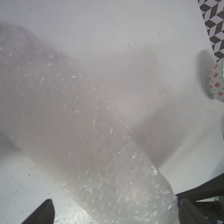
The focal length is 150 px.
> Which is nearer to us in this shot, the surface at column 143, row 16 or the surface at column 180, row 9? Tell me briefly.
Going with the surface at column 143, row 16.
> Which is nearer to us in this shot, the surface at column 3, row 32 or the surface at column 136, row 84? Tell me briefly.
Going with the surface at column 3, row 32.
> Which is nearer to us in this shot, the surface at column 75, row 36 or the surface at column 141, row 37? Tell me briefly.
Going with the surface at column 75, row 36.
